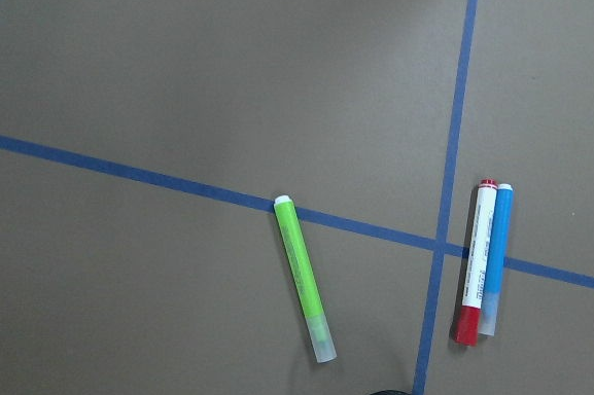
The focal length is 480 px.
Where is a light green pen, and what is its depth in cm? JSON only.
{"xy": [284, 208], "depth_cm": 37.7}
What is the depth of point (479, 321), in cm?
39.7
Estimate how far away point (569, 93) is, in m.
0.472
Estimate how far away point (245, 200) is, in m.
0.388
